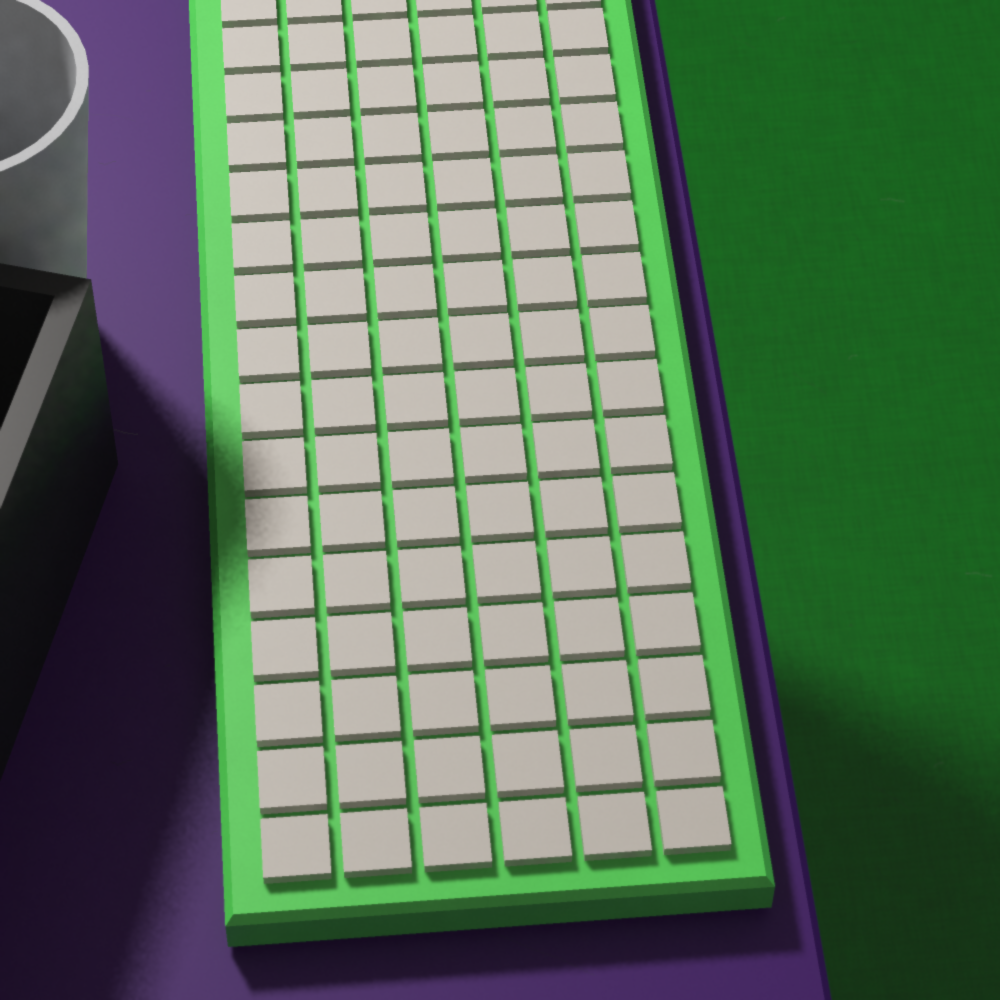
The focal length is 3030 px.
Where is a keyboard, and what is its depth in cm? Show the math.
Pixel: (456, 481)
Edge pixels: (207, 473), (703, 451)
Size in pixels = sqrt((703 - 207)^2 + (473 - 451)^2) = 496 px
Real size ≈ 12.9 cm
Depth = focal length * real size / size in pixels = 3030 * 12.9 / 496 = 78.8 cm
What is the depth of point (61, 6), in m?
0.908
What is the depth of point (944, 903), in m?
1.665
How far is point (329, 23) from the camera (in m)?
0.881
